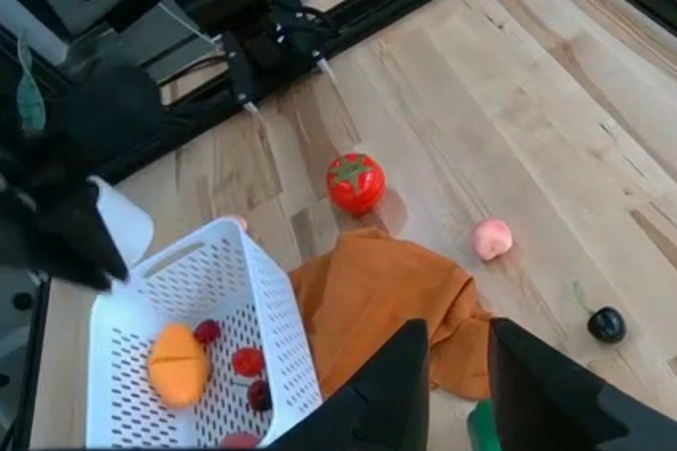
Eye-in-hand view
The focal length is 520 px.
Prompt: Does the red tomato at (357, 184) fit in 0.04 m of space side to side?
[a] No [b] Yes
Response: [a]

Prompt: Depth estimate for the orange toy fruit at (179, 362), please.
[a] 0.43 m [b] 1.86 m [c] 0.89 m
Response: [a]

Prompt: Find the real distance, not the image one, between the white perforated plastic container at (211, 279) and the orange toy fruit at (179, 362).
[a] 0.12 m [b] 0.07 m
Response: [b]

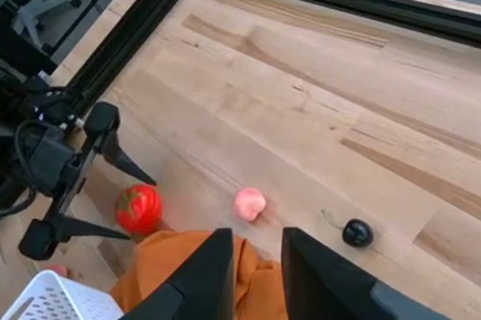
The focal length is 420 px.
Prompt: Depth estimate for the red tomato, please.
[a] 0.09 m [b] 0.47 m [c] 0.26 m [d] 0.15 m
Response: [b]

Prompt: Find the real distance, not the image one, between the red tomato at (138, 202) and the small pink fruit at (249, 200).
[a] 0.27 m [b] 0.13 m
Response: [b]

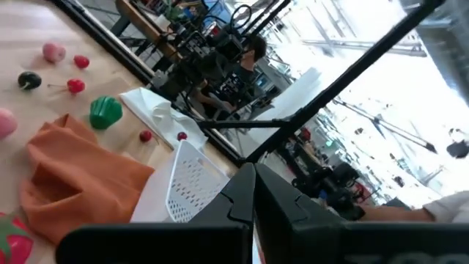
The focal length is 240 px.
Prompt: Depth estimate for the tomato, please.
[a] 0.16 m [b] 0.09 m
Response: [a]

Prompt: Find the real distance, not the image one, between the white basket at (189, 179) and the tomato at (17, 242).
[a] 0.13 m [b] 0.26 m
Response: [b]

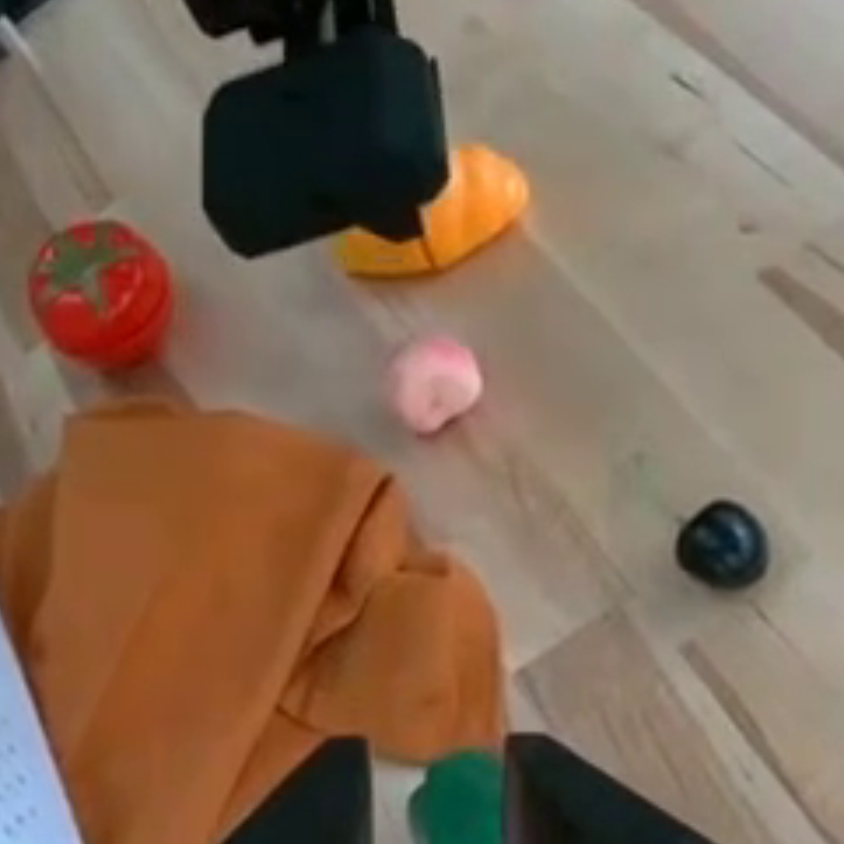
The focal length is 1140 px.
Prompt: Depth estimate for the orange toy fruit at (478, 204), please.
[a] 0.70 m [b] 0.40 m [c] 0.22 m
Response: [b]

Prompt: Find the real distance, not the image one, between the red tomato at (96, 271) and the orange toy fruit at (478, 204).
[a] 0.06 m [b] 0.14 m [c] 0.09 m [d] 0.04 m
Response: [b]

